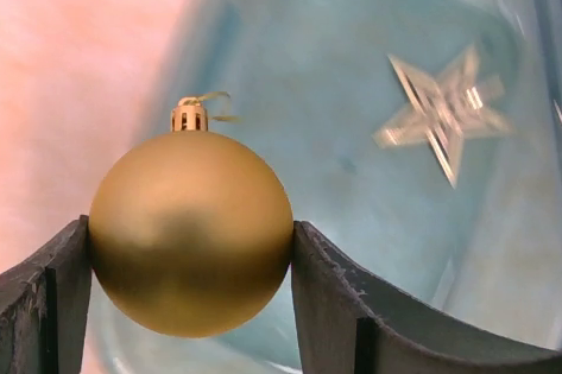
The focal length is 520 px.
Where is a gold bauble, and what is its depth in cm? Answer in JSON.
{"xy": [191, 208], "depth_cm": 12.6}
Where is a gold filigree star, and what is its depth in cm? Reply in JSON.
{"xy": [447, 116], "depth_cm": 36.6}
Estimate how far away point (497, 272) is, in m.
0.355
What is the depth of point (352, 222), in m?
0.363
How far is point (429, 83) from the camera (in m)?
0.368
